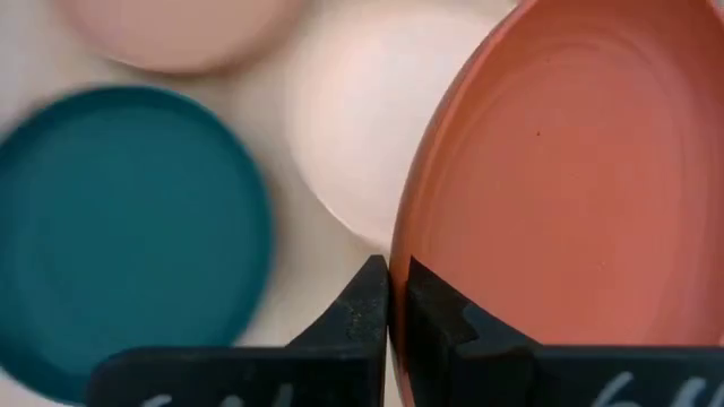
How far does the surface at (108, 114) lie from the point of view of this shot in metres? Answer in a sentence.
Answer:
The surface at (108, 114) appears at a camera distance of 0.25 m.
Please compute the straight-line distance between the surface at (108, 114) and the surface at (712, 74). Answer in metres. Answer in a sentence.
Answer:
The distance of the surface at (108, 114) from the surface at (712, 74) is about 0.34 m.
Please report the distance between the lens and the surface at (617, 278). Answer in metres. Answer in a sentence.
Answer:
Judging by eye, the surface at (617, 278) is 0.15 m from the camera.
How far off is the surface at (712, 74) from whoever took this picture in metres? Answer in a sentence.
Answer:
Relative to the camera, the surface at (712, 74) sits at a depth of 0.15 m.
